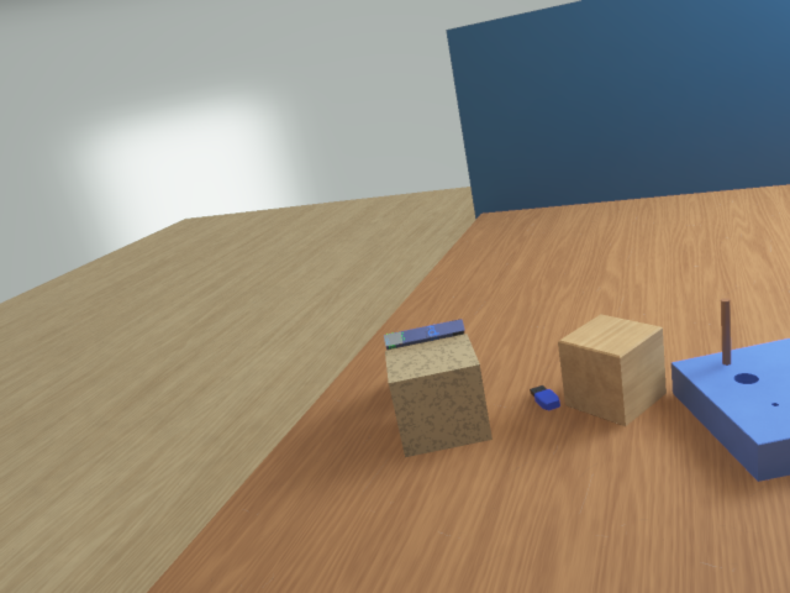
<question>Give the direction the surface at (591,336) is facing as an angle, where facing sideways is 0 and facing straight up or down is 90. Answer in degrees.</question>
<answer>90°</answer>
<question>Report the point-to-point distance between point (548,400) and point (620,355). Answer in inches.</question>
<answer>3.1in</answer>
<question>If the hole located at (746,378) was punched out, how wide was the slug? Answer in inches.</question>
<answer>0.6in</answer>
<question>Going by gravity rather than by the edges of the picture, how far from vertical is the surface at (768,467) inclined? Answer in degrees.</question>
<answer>0°</answer>
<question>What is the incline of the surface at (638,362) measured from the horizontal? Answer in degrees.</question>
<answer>90°</answer>
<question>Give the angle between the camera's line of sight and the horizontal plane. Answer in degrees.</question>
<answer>20°</answer>
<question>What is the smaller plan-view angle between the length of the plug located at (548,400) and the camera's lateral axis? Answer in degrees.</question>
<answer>75°</answer>
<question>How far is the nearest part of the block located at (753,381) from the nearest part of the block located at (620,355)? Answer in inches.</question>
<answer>0.2in</answer>
